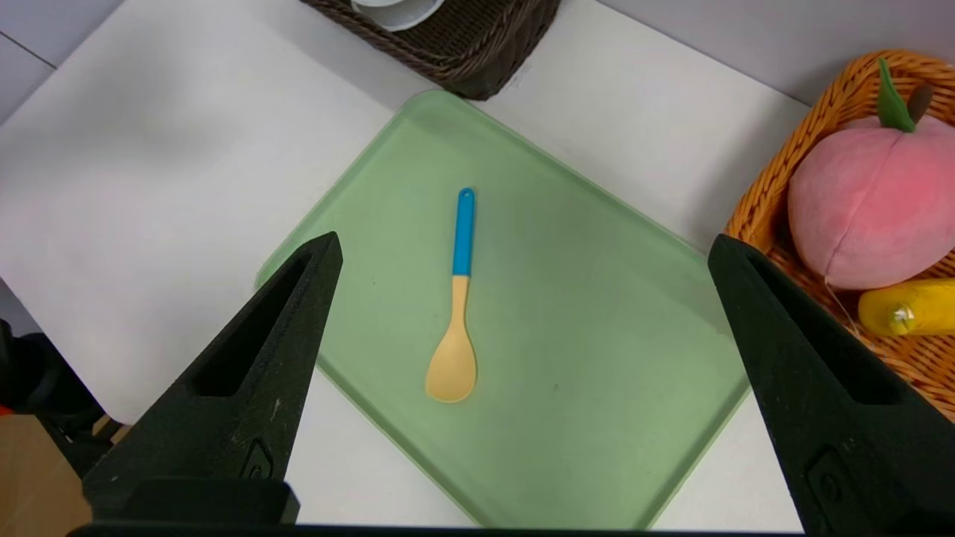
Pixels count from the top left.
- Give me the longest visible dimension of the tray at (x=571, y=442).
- 38.5 cm
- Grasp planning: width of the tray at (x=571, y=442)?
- 27.1 cm
